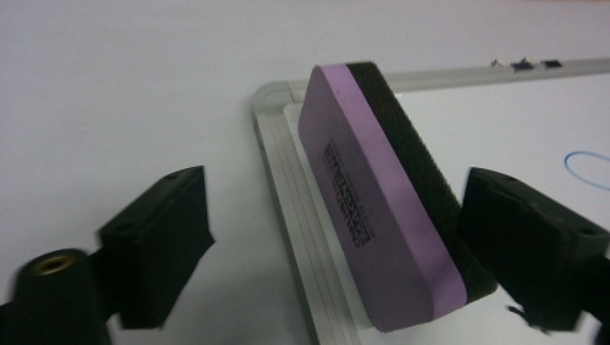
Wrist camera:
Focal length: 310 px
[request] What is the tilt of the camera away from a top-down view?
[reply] ~32 deg.
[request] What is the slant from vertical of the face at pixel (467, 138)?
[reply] ~90 deg.
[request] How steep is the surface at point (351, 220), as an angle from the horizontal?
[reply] ~87 deg.
